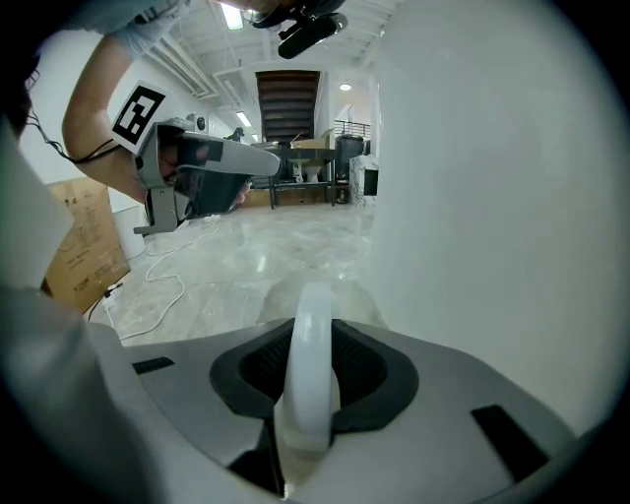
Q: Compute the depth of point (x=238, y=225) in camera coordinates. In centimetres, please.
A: 140.2 centimetres
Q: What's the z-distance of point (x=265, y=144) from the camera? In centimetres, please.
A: 238.2 centimetres
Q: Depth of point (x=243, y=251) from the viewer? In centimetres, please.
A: 84.1 centimetres
